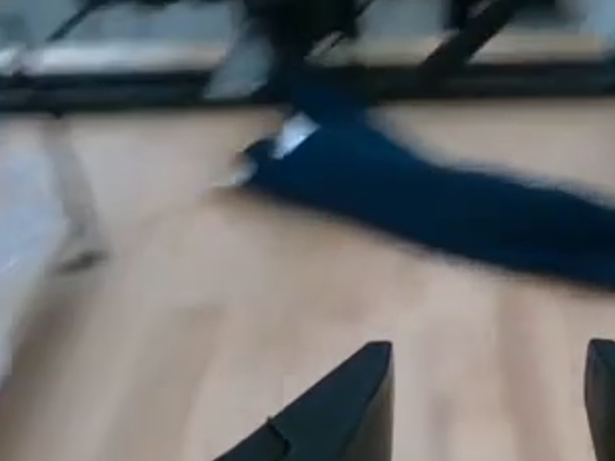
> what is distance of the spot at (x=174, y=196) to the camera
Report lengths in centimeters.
Roughly 59.9 cm from the viewpoint.
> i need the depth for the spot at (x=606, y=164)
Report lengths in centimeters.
Close to 56.0 cm.
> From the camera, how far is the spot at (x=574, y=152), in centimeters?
I'd estimate 58.4 cm.
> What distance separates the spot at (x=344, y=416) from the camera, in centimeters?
Estimated at 7.6 cm.
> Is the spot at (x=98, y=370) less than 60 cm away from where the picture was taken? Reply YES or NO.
YES
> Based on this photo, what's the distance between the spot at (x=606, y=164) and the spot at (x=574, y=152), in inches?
Straight line: 1.4 in.
